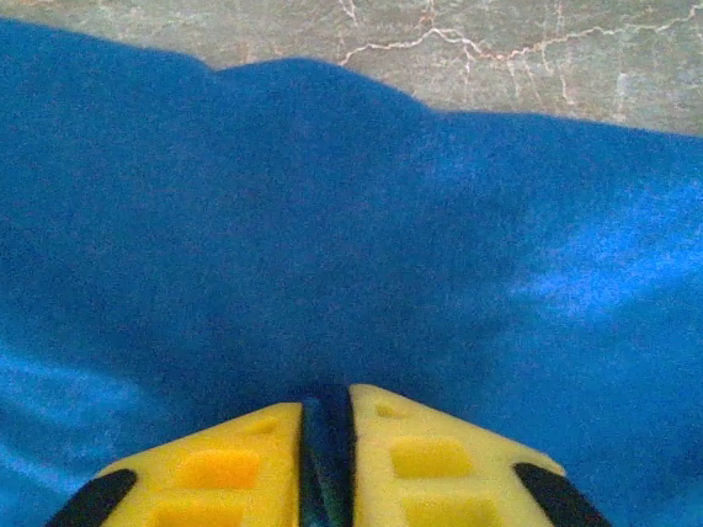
**Question:** Determine if the end effector, advanced 9 millimeters along its pointing direction, would still be short of the blue shirt at (301, 233). Yes or no?
**Answer:** yes

**Question:** lateral offset of the blue shirt at (301, 233) from the gripper fingers?
**Answer:** left: 5 millimeters

